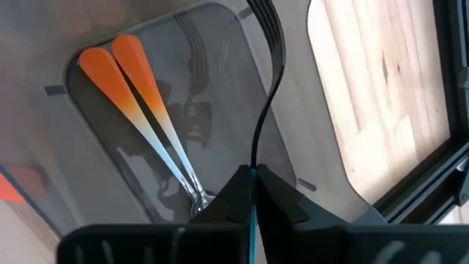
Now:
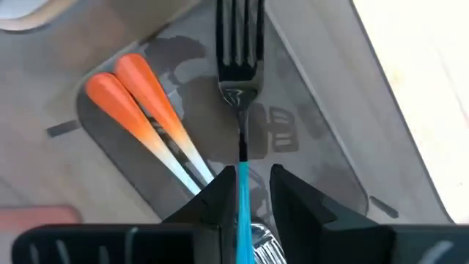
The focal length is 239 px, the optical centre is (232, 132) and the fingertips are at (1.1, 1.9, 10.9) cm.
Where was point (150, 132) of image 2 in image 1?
[137, 105]
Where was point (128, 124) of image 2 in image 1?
[117, 98]
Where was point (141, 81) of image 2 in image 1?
[137, 63]
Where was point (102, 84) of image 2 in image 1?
[99, 60]
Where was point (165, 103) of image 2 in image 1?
[153, 84]
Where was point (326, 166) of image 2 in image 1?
[267, 144]
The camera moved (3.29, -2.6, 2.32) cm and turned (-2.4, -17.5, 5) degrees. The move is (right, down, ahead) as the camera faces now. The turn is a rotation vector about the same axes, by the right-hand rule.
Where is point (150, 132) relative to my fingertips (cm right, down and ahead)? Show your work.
Same point in image 1: (137, 105)
Lens distortion: small
Without the rotation = (137, 105) rotated by (2.4, 17.5, -5) degrees = (212, 102)
Disparity in x = 212 - 150 = 62 px
Pixels from centre = 212 - 232 = -20 px
Depth = (focal length * move right - pixels from centre * move ahead) / disparity = (239 * 3.29 - (-20) * 2.32) / 62 = (786.31 - (-46.4)) / 62 = 832.71 / 62 = 13.4 cm
Right of the camera = (x - centre x) * depth / focal length = (150 - 232) * 13.4 / 239 = -4.6 cm
Down from the camera = (y - centre y) * depth / focal length = (132 - 132) * 13.4 / 239 = 0.0 cm
Offset = (right, down, depth) - fingertips = (-4.6, 0.0, 13.4) - (1.1, 1.9, 10.9) = (-5.7, -1.9, 2.5) cm
Between the fingers? no
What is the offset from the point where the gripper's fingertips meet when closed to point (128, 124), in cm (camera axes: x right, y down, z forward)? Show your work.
Same point in image 1: (117, 98)
Lens distortion: small
Without the rotation = (117, 98) rotated by (2.4, 17.5, -5) degrees = (194, 98)
Disparity in x = 194 - 128 = 66 px
Pixels from centre = 194 - 232 = -38 px
Depth = (focal length * move right - pixels from centre * move ahead) / disparity = (239 * 3.29 - (-38) * 2.32) / 66 = (786.31 - (-88.16)) / 66 = 874.47 / 66 = 13.2 cm
Right of the camera = (x - centre x) * depth / focal length = (128 - 232) * 13.2 / 239 = -5.7 cm
Down from the camera = (y - centre y) * depth / focal length = (124 - 132) * 13.2 / 239 = -0.4 cm
Offset = (right, down, depth) - fingertips = (-5.7, -0.4, 13.2) - (1.1, 1.9, 10.9) = (-6.8, -2.3, 2.3) cm
Between the fingers? no
